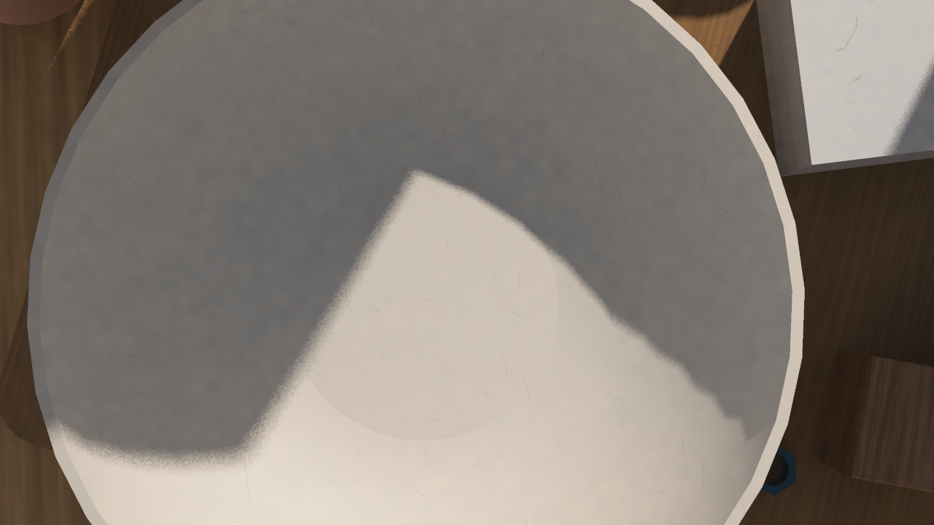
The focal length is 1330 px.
point <612, 399> observed depth (inches) = 15
3D dist the bowl at <416, 272> to point <520, 446> (inches) = 2
measured depth of the bowl at <416, 272> (inches) = 15
distance point <198, 466> to point <579, 239> (inches) = 5
depth reading for point <579, 239> (inches) = 15
